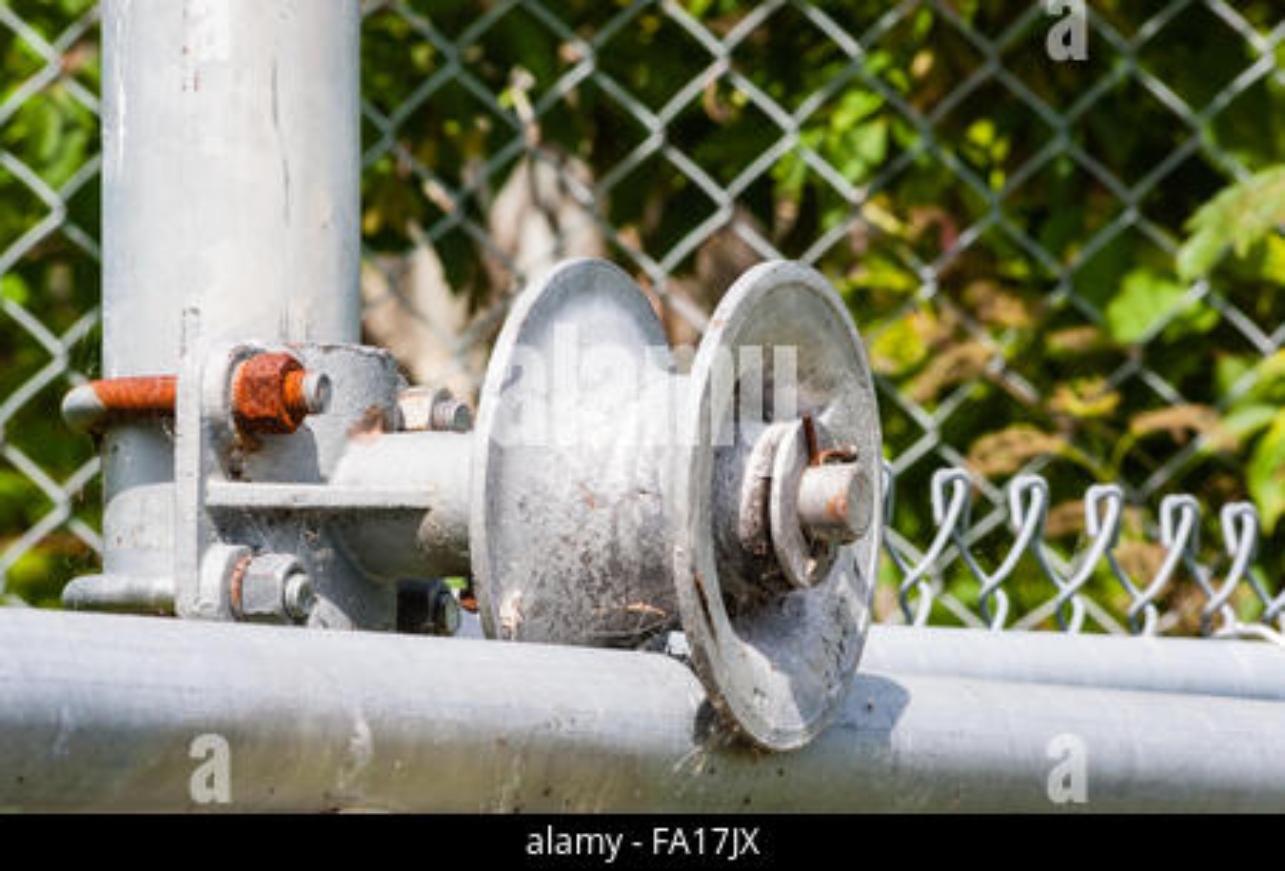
From where the picture was taken, the rusty bolt at (275, 392) is about 28.2 inches away.
The distance from the camera to the surface at (249, 675) is 21.5 inches.
The surface at (384, 709) appears at a camera distance of 22.3 inches.
The surface at (612, 746) has a depth from the camera of 24.3 inches.
As far as I can tell, the surface at (638, 458) is 27.7 inches from the camera.
Straight-line distance, the surface at (638, 458) to the rusty bolt at (275, 392): 3.5 inches.
